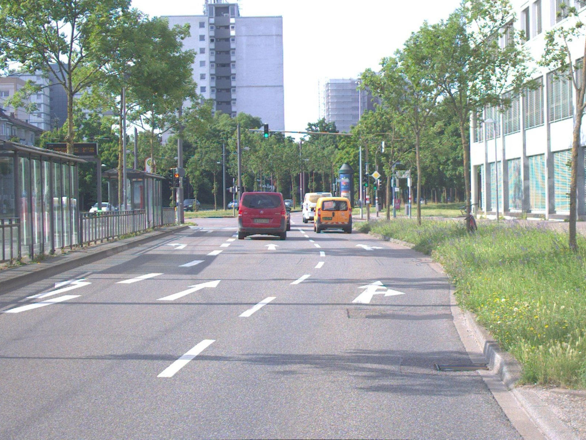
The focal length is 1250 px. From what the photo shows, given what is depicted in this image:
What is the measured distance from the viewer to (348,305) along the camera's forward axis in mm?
18215

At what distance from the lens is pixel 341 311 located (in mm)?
17171

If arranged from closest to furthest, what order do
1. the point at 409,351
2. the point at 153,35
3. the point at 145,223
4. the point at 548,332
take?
the point at 548,332 < the point at 409,351 < the point at 153,35 < the point at 145,223

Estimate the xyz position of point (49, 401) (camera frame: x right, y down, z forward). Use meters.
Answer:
(-1.86, 1.37, 9.60)

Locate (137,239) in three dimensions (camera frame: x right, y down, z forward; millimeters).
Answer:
(-5054, 636, 40969)

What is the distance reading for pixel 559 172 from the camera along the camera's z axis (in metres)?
55.9

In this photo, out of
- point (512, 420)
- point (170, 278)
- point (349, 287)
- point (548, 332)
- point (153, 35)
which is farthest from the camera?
point (153, 35)

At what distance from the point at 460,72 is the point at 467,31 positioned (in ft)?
4.03

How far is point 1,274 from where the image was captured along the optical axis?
22605 mm

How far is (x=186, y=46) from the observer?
38.4 meters

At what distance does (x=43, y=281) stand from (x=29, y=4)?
1543cm

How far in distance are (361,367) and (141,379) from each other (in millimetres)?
2166

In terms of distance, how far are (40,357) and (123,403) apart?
9.39ft

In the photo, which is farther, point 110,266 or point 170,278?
point 110,266

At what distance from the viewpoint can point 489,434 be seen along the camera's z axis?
27.9 feet

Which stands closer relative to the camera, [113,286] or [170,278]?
[113,286]

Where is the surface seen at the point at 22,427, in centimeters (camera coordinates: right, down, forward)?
(-182, 139, 849)

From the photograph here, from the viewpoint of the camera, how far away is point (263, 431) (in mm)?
8537

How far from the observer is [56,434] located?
826 centimetres

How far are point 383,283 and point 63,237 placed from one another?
10.6 m

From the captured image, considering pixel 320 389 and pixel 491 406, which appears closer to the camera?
pixel 491 406

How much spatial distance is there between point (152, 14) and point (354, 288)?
16.9 m

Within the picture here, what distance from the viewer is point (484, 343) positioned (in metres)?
13.8
